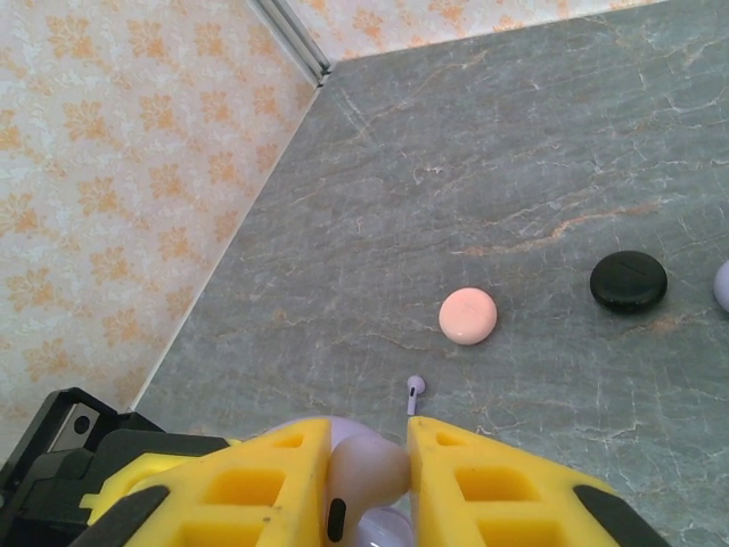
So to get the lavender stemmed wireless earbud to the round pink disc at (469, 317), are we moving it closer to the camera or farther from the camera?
farther
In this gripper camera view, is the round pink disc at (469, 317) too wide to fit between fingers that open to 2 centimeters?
yep
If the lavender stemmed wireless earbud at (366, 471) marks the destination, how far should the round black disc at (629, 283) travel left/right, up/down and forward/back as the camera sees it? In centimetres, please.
left 18.6 centimeters / down 2.9 centimeters / back 23.0 centimeters
